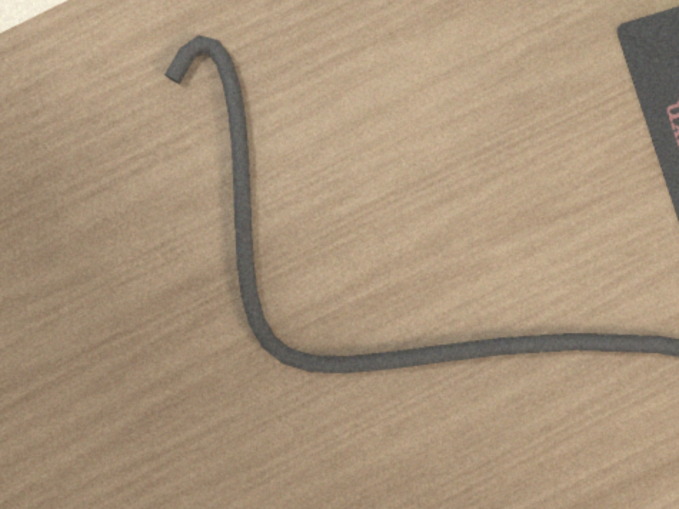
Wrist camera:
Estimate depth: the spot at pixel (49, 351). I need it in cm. 30.7 centimetres, roughly.
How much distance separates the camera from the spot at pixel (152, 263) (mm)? The camera is 309 millimetres from the spot at pixel (152, 263).
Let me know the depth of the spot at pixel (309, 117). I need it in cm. About 31.3 centimetres from the camera.
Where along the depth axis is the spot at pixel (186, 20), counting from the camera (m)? Around 0.316 metres.
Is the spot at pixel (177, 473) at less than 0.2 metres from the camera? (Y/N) N.
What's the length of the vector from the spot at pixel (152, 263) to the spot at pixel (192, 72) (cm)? Just about 7.6 centimetres.
